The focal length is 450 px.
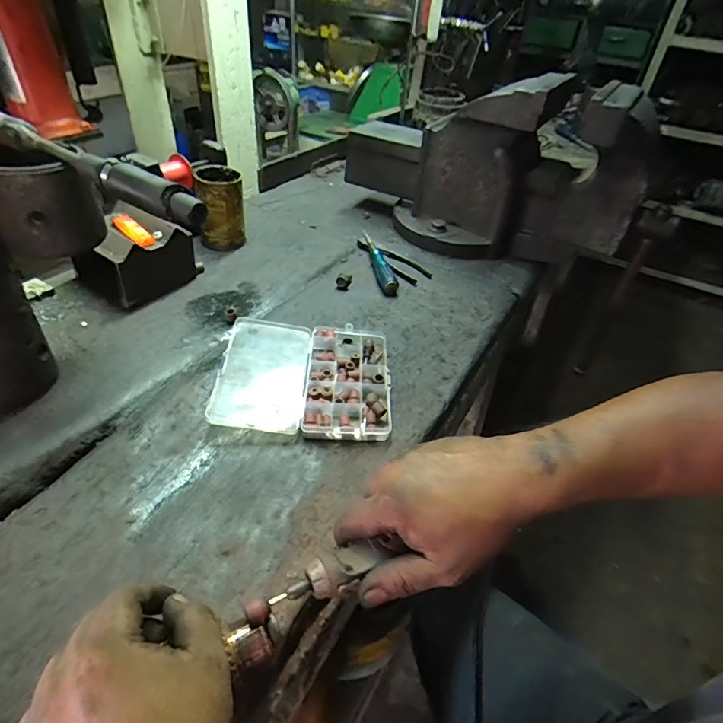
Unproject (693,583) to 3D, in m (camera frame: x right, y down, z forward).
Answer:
(0.924, 0.617, 1.256)

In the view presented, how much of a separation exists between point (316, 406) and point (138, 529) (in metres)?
0.207

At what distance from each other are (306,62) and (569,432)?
6.587ft

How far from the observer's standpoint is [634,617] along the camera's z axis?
1.186 metres

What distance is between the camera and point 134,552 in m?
0.385

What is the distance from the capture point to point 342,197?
3.357 ft

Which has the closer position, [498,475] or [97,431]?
[498,475]

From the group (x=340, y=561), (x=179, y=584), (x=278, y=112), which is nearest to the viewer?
(x=340, y=561)

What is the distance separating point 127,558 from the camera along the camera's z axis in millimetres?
380

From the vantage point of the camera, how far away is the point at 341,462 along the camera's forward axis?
473 millimetres

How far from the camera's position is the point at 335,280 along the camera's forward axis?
737 millimetres

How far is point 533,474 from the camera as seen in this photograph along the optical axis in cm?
31.4

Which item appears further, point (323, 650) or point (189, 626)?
point (323, 650)

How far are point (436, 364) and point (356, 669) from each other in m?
0.728

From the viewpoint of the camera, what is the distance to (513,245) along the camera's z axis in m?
0.810

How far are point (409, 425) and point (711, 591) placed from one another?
1.292m

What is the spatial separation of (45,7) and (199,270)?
0.518 m

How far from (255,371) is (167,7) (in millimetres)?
939

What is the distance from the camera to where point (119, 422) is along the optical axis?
48.3cm

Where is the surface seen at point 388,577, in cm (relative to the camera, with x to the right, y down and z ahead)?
(1.9, 14.8, 31.0)

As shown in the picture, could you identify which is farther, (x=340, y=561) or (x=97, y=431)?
(x=97, y=431)

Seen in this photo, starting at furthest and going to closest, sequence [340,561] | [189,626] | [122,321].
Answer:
[122,321]
[340,561]
[189,626]

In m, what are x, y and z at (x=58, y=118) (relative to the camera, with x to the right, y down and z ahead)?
(-0.526, -0.423, 0.785)
